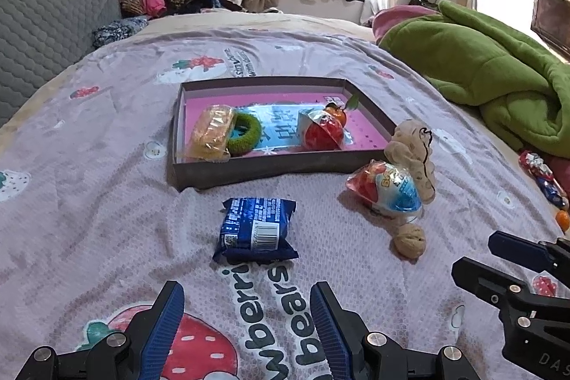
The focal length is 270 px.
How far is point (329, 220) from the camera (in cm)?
24.7
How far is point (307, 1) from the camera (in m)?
2.036
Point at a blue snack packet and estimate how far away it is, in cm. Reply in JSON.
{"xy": [254, 227], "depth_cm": 21.6}
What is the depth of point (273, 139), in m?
0.338
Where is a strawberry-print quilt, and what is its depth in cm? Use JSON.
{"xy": [78, 227], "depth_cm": 23.2}
